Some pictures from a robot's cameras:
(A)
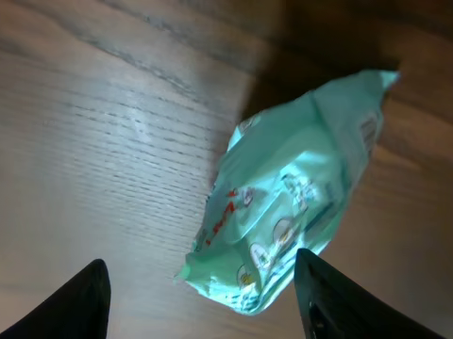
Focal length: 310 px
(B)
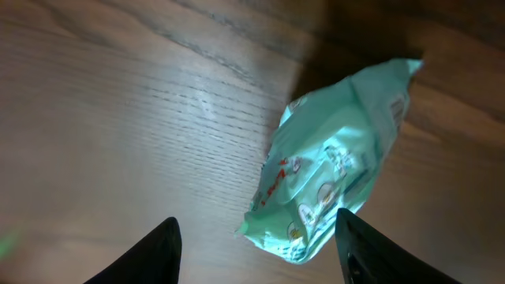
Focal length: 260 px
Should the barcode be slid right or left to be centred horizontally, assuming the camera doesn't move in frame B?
Left
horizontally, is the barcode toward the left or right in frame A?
Right
